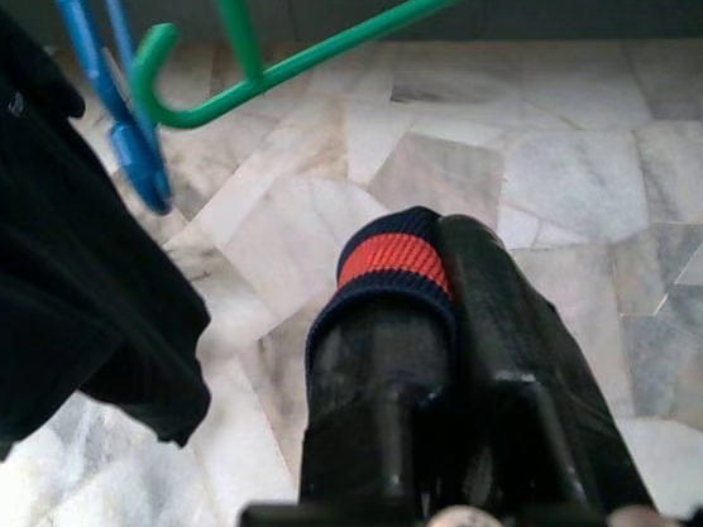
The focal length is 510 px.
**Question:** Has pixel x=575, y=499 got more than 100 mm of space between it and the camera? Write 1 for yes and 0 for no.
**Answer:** 0

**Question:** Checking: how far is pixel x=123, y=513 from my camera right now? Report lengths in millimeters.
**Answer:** 779 mm

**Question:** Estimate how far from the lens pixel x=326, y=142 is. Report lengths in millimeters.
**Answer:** 1188 mm

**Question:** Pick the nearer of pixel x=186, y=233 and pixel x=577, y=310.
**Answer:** Pixel x=577, y=310

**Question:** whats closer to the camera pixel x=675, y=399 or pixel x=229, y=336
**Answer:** Pixel x=675, y=399

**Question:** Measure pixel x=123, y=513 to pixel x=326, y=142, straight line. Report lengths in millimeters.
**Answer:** 836 mm

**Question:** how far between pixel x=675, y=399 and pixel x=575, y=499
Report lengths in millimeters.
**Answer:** 866 mm

